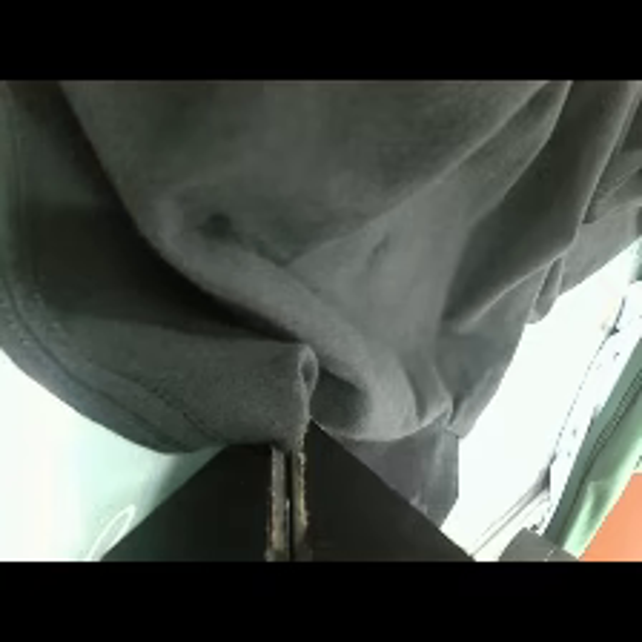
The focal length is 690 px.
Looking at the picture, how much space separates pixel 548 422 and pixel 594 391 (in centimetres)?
10.2

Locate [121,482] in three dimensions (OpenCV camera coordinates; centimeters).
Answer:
(-5.2, 4.4, 20.2)

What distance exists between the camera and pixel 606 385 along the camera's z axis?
0.651 metres

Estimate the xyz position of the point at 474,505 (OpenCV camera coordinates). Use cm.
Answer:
(12.4, 12.3, 48.6)

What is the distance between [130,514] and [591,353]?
0.466m

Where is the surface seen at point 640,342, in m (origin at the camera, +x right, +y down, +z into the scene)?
(0.328, 0.010, 0.662)

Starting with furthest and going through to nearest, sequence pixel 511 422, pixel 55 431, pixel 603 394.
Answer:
pixel 603 394 > pixel 511 422 > pixel 55 431

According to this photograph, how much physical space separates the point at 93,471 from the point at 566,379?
439 mm

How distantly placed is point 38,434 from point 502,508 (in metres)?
0.461

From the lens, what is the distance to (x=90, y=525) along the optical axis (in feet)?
0.653

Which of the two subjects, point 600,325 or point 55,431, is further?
point 600,325

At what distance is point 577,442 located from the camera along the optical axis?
665mm

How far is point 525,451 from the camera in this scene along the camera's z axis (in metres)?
0.534

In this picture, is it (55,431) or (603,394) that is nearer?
(55,431)

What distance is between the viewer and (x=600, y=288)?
506 mm

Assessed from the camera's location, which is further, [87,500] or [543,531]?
[543,531]

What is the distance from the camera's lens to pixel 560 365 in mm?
512

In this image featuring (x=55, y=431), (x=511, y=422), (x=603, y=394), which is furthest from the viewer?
(x=603, y=394)

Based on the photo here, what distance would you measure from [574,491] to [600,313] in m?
0.235

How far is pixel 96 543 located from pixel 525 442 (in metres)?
0.397

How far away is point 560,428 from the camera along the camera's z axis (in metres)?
0.595

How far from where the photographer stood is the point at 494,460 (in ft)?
1.583

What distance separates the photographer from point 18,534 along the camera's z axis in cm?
18.0
